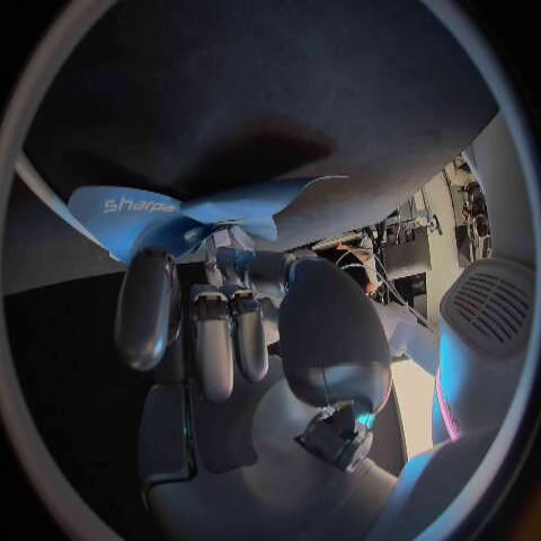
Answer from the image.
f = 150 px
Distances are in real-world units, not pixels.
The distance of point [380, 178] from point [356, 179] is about 4.6 cm.
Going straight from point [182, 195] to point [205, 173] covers 3.1 cm.
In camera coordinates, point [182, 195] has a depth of 11.4 cm.
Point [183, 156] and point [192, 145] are 0.9 cm apart.
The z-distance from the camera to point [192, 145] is 7.4 cm.
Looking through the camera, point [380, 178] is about 16.8 cm away.
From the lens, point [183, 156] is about 7.8 cm away.
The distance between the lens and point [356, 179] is 16.7 cm.
